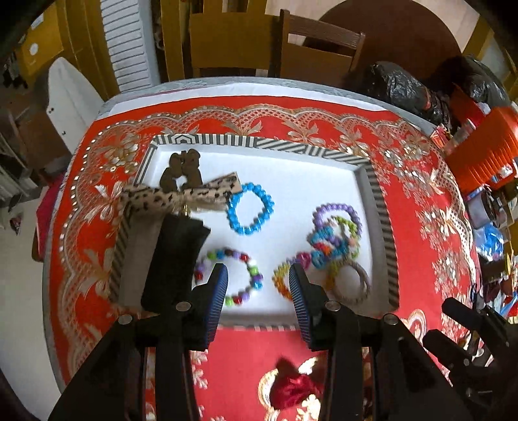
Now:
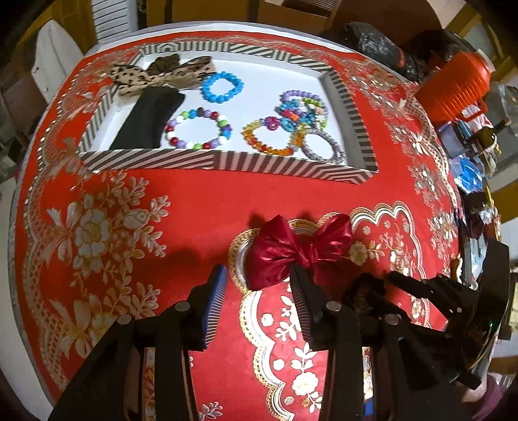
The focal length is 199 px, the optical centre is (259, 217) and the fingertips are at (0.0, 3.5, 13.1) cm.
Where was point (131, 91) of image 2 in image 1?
[149, 214]
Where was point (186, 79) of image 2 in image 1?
[209, 199]
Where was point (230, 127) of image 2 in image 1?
[261, 276]
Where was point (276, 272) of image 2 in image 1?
[294, 399]
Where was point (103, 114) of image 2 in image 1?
[123, 246]
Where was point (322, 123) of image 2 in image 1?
[355, 254]
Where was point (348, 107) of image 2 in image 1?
[382, 217]
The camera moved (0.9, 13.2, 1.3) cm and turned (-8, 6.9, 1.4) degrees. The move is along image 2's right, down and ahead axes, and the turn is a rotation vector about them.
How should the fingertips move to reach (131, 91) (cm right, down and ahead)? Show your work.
Match in image 1: (149, 214)
Lens distortion: too large to triangulate
Depth ≈ 17.6 cm
Right of the camera ≈ -16.4 cm
Down from the camera ≈ -16.1 cm
From the fingertips = (right, down, depth) - fingertips = (-16.4, -16.1, 17.6) - (0.0, 3.5, 13.1) = (-16.4, -19.6, 4.5) cm
Is that point where the fingertips would close? no
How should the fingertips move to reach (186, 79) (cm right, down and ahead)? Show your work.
Match in image 1: (209, 199)
Lens distortion: too large to triangulate
Depth ≈ 20.2 cm
Right of the camera ≈ -9.5 cm
Down from the camera ≈ -18.1 cm
From the fingertips = (right, down, depth) - fingertips = (-9.5, -18.1, 20.2) - (0.0, 3.5, 13.1) = (-9.5, -21.6, 7.1) cm
Is that point where the fingertips would close? no
